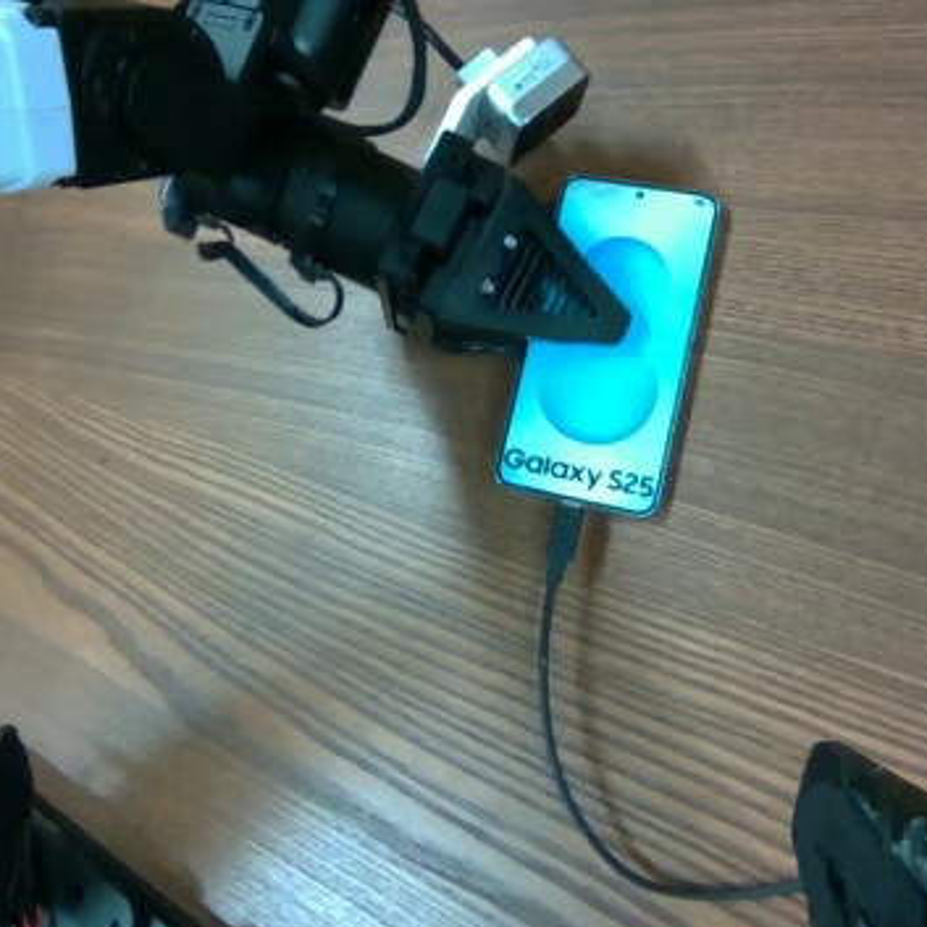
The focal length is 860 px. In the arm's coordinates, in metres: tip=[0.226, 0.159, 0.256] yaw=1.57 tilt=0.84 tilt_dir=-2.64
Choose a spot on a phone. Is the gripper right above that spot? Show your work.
Phone: pixel (597, 395)
Where the gripper would land: (752, 738)
Error right in the picture: about -0.048 m
Error up in the picture: about 0.141 m
Picture right, in the arm's axes = (cos(yaw), sin(yaw)) = (cos(1.57), sin(1.57)) = (0.001, 1.000)
Picture up, in the arm's axes = (-sin(yaw), cos(yaw)) = (-1.000, 0.001)
Move = error right * picture right + error up * picture up = -0.048 * (0.001, 1.000) + 0.141 * (-1.000, 0.001) = (-0.141, -0.048) m
New position = tip + move = (0.226, 0.159) + (-0.141, -0.048) = (0.085, 0.111) m
Distance to move = sqrt((-0.141)^2 + (-0.048)^2) = 0.149 m
Lined up (within 0.02 m)? 0.149 >= 0.02, so no
